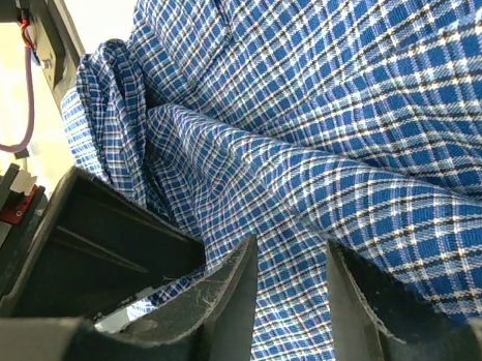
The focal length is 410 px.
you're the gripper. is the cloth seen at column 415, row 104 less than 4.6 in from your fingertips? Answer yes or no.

Yes.

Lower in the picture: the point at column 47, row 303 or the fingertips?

The point at column 47, row 303.

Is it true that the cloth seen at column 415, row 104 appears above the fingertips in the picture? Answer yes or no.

Yes.

